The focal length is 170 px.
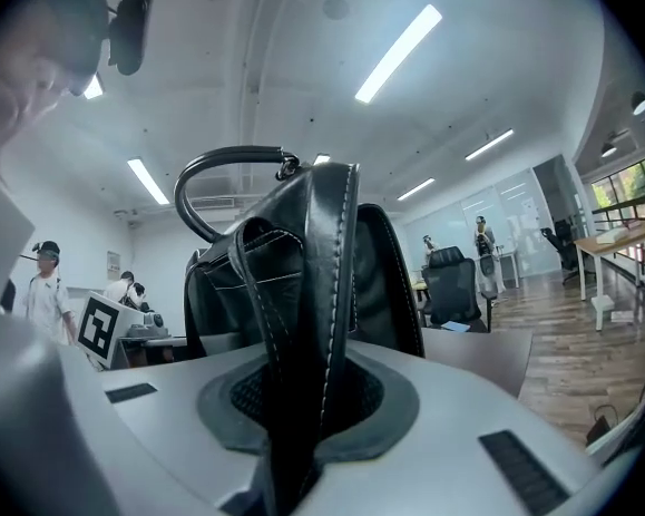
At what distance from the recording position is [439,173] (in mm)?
4228

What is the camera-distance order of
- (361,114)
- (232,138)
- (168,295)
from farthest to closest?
(168,295), (361,114), (232,138)

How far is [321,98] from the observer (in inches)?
77.74

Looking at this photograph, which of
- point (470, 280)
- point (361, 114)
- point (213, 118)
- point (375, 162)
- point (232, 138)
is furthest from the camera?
point (375, 162)

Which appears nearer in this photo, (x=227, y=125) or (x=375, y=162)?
(x=227, y=125)

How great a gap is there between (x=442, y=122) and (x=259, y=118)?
147.15 inches

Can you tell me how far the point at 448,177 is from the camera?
4.065 metres

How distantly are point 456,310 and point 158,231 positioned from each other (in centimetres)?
566.7

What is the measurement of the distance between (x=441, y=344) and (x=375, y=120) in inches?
141.99

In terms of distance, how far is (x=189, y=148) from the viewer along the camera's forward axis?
77.40 inches

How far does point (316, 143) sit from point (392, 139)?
175.0 cm

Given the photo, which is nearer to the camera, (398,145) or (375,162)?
(398,145)

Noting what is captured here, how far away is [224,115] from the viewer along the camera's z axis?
1661mm

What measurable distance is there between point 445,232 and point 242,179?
5.609 m

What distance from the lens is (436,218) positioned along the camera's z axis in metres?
4.632

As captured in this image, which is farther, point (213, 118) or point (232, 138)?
point (232, 138)

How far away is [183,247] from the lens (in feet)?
10.627

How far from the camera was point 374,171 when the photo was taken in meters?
4.336

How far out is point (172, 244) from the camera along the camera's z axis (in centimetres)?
315.2

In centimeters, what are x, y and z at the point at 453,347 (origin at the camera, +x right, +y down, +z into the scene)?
(53.4, 36.2, 54.5)

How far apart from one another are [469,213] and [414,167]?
2059 millimetres

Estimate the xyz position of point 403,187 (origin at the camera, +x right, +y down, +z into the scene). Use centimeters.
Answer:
(269.8, -229.5, 503.1)

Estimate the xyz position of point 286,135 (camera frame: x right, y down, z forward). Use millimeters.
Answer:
(-617, -2186, 2554)
